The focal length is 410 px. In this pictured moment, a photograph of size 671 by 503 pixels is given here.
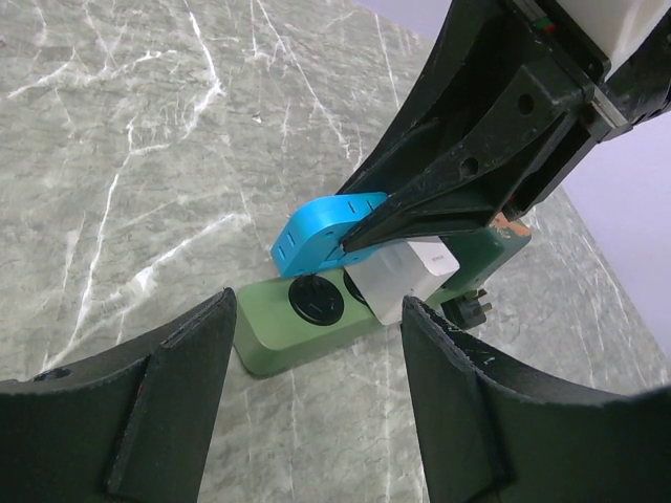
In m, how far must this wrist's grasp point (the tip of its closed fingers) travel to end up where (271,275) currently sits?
0.144

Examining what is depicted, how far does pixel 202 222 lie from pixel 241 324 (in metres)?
0.085

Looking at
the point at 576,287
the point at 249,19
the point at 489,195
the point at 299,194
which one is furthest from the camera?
the point at 576,287

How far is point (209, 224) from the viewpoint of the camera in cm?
28.0

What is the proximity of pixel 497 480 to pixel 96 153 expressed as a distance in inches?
11.06

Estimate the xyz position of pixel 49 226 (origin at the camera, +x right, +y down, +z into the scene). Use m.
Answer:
(-0.156, -0.015, 0.222)

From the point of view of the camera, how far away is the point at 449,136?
0.631 feet

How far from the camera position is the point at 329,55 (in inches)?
19.23

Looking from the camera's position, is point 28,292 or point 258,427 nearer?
point 28,292

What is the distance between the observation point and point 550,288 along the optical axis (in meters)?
0.512

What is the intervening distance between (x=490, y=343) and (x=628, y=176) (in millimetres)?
487

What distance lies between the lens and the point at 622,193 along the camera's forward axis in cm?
67.5

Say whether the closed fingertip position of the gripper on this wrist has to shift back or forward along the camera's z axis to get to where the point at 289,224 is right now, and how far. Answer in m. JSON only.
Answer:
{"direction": "forward", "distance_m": 0.056}

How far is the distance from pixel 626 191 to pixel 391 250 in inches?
24.68

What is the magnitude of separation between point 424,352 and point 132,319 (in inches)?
6.84

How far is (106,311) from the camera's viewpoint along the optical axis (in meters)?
0.218

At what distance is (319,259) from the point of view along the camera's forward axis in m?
0.223

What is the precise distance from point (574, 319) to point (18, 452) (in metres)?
0.569

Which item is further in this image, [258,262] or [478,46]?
[258,262]

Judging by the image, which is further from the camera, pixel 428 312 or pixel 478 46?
pixel 478 46

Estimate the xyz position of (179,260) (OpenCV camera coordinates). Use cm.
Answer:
(-9.6, 0.4, 25.5)

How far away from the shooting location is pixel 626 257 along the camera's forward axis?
670 millimetres

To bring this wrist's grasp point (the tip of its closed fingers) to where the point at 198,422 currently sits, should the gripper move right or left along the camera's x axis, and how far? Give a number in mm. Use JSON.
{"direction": "left", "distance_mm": 31}

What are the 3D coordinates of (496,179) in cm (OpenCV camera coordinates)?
(7.5, -3.4, 18.8)

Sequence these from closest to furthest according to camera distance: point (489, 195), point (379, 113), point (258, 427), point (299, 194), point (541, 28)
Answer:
point (541, 28) < point (489, 195) < point (258, 427) < point (299, 194) < point (379, 113)

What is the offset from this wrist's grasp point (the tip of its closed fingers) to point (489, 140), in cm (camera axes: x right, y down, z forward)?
(6.6, -6.1, 0.8)

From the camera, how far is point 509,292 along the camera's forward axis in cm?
45.2
